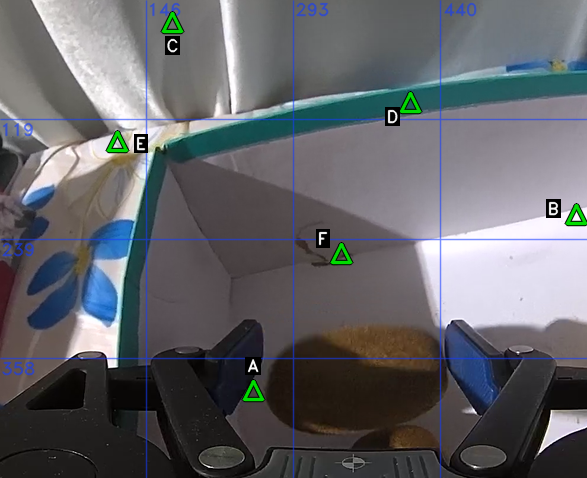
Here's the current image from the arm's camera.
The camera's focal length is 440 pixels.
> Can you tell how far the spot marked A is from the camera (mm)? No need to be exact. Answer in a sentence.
The distance between the lens and the spot marked A is 219 millimeters.
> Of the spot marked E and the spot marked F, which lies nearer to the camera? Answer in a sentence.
Of the two, the spot marked E and the spot marked F, the one nearest the camera is the spot marked F.
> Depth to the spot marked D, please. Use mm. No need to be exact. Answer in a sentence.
The depth at the spot marked D is 173 millimeters.
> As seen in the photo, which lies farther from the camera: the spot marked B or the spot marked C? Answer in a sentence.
Of the spot marked B and the spot marked C, the more remote from the camera is the spot marked C.
